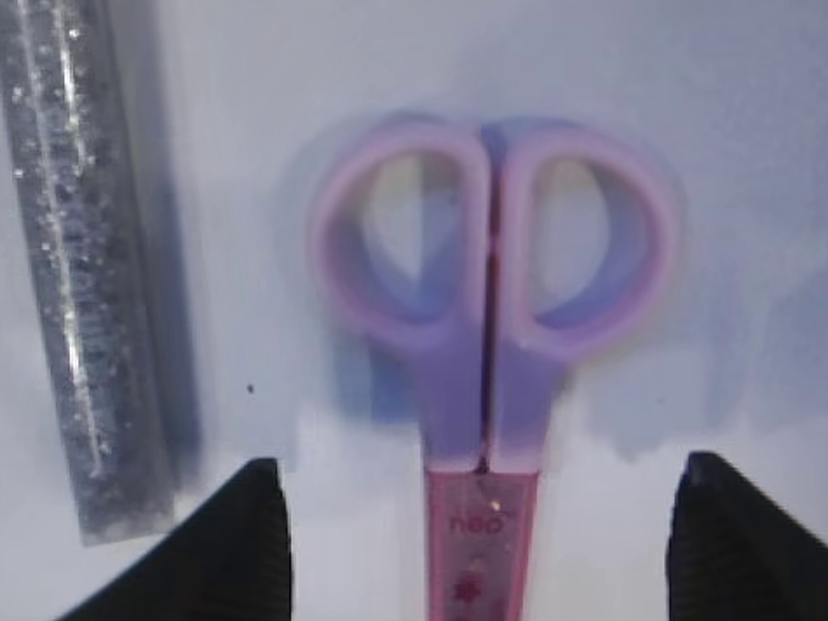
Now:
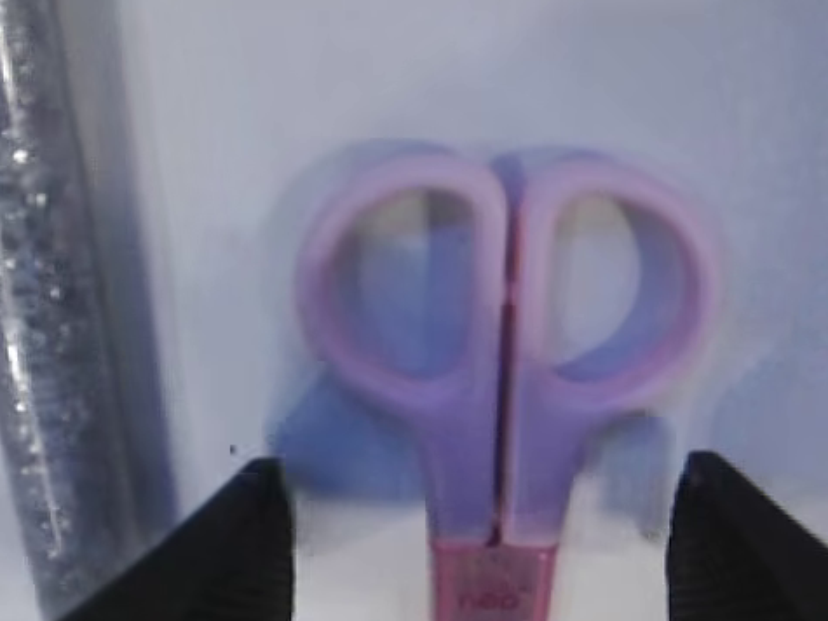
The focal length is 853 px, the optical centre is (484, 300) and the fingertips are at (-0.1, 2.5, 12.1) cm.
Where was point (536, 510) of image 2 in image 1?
[518, 442]
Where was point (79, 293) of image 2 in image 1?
[121, 242]
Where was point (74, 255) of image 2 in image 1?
[118, 210]
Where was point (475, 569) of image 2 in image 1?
[464, 494]
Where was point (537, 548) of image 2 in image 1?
[521, 475]
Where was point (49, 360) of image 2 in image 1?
[95, 299]
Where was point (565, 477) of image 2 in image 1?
[543, 412]
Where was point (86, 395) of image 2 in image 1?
[125, 332]
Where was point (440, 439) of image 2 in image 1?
[432, 376]
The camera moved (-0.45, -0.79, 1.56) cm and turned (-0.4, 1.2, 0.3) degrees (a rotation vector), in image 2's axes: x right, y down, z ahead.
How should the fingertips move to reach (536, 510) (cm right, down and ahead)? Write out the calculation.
Same point in image 1: (518, 442)
Lens distortion: small
With the camera's turn undone = (518, 442) rotated by (0.4, -1.2, -0.3) degrees = (501, 436)
Disparity in y = 436 - 510 = -74 px
Pixels from centre = 436 - 300 = 136 px
Depth = (focal length * move down - pixels from centre * move ahead) / disparity = (853 * (-0.79) - 136 * 1.56) / (-74) = (-673.87 - 212.16) / (-74) = -886.03 / (-74) = 12.0 cm
Right of the camera = (x - centre x) * depth / focal length = (536 - 484) * 12.0 / 853 = 0.7 cm
Down from the camera = (y - centre y) * depth / focal length = (510 - 300) * 12.0 / 853 = 3.0 cm
From the fingertips = (right, down, depth) - fingertips = (0.7, 3.0, 12.0) - (-0.1, 2.5, 12.1) = (0.8, 0.5, -0.1) cm
Is that point where the fingertips would close? yes
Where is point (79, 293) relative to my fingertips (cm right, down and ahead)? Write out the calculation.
Same point in image 1: (121, 242)
Lens distortion: small
With the camera's turn undone = (121, 242) rotated by (0.4, -1.2, -0.3) degrees = (99, 237)
Disparity in y = 237 - 293 = -56 px
Pixels from centre = 237 - 300 = -63 px
Depth = (focal length * move down - pixels from centre * move ahead) / disparity = (853 * (-0.79) - (-63) * 1.56) / (-56) = (-673.87 - (-98.28)) / (-56) = -575.59 / (-56) = 10.3 cm
Right of the camera = (x - centre x) * depth / focal length = (79 - 484) * 10.3 / 853 = -4.9 cm
Down from the camera = (y - centre y) * depth / focal length = (293 - 300) * 10.3 / 853 = -0.1 cm
From the fingertips = (right, down, depth) - fingertips = (-4.9, -0.1, 10.3) - (-0.1, 2.5, 12.1) = (-4.8, -2.6, -1.8) cm
Is that point where the fingertips would close? no
